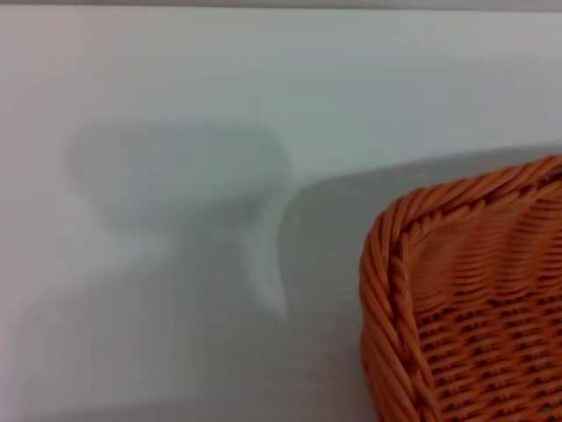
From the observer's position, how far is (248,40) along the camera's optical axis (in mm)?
357

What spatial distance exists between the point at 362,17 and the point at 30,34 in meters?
0.22

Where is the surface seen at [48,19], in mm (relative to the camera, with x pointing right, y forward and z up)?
(-144, 344, 123)

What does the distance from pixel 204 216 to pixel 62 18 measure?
0.16 m

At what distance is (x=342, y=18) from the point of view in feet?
1.21

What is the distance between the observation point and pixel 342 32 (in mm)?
367

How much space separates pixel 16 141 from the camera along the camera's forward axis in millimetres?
315

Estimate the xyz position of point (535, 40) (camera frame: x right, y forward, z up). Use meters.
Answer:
(0.185, 0.385, 0.123)

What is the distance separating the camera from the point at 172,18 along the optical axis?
35.6 cm

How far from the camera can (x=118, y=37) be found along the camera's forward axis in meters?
0.35

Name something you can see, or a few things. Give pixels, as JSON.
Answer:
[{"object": "orange basket", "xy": [465, 300]}, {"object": "table", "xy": [176, 176]}]

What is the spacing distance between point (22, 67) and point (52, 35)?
0.03 metres

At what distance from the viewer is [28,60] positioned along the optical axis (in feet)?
1.09

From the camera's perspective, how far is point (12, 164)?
31.1 cm

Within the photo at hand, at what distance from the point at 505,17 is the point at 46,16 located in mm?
314
